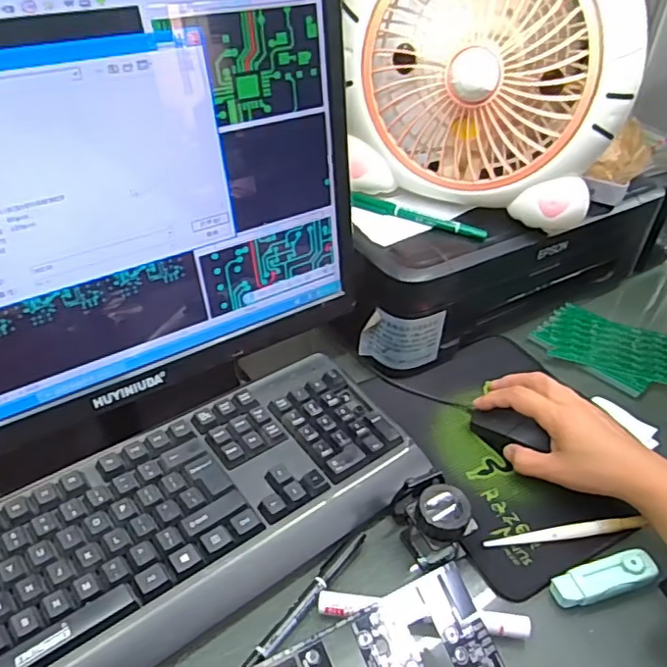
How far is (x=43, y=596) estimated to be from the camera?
1.204ft

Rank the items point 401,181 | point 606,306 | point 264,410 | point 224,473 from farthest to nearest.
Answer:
1. point 606,306
2. point 401,181
3. point 264,410
4. point 224,473

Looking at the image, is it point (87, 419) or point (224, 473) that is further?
point (87, 419)

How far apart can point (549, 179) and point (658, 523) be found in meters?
0.305

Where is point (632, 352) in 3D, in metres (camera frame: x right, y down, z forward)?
(0.316, 0.021, 0.614)

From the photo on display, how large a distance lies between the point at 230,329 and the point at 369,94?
24.9 centimetres

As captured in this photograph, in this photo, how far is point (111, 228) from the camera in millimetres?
411

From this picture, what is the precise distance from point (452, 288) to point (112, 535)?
1.145 ft

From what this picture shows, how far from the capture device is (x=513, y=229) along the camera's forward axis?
0.580 meters

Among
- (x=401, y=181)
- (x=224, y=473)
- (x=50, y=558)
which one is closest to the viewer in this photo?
(x=50, y=558)

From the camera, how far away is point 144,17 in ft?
1.231

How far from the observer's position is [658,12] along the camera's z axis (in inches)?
60.03

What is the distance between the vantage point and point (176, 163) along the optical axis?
0.418 m

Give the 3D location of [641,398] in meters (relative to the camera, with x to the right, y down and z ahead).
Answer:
(0.302, 0.065, 0.566)

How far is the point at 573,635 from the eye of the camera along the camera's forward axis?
388mm

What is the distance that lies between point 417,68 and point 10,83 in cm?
32.7

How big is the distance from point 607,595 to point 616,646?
0.109ft

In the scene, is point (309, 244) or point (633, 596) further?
point (309, 244)

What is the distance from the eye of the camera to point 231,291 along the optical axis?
48.4 cm

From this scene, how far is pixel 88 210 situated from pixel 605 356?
502 mm

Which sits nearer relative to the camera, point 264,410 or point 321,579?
point 321,579

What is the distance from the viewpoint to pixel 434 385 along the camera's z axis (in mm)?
594

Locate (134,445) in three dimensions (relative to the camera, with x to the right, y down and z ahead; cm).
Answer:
(-15.2, 8.8, 45.6)
